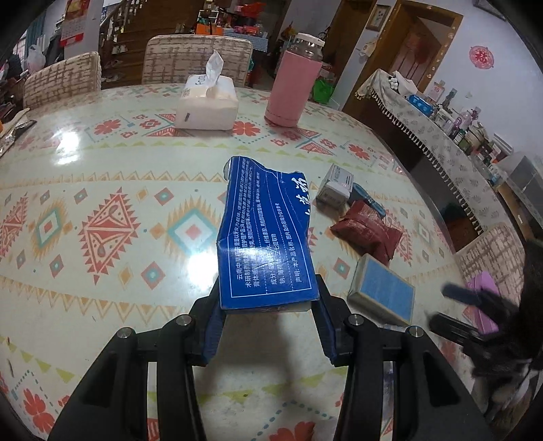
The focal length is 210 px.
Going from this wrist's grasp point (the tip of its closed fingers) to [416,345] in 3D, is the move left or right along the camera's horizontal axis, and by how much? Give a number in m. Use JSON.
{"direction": "right", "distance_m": 0.054}

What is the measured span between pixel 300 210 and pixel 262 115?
1.078 feet

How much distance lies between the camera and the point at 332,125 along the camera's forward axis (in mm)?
449

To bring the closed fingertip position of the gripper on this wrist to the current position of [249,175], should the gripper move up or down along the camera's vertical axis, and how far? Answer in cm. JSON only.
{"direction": "up", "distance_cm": 6.6}

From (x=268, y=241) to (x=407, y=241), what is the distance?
10.79 inches

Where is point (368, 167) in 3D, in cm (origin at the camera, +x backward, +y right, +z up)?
(-37.1, 19.4, 11.7)

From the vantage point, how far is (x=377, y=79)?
1154 millimetres

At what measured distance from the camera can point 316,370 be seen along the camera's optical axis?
14.3cm

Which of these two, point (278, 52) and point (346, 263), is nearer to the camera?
point (346, 263)

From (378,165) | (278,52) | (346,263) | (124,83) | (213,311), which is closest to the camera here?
(213,311)

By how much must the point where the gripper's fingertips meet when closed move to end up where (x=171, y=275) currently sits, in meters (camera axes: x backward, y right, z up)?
(-0.029, -0.084, -0.007)

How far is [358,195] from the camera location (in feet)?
0.85

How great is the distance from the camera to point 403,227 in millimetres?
293

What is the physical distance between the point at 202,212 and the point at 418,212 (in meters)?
0.39

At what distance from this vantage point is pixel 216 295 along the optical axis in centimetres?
9.7

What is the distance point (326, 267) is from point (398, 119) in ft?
4.61

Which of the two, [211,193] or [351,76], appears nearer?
[211,193]

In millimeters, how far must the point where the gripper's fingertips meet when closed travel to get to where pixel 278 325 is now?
58

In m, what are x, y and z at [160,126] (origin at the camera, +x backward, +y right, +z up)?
(-0.274, -0.178, 0.161)

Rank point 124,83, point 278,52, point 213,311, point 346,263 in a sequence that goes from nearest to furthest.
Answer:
point 213,311 < point 346,263 < point 124,83 < point 278,52

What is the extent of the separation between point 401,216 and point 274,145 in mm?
247

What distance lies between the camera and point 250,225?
0.11 meters

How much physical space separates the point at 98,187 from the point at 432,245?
518 millimetres

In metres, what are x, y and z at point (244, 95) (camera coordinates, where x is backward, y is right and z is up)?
(-0.425, -0.063, 0.311)

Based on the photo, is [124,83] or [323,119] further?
[124,83]

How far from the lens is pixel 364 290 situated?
0.595ft

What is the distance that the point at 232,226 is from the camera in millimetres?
107
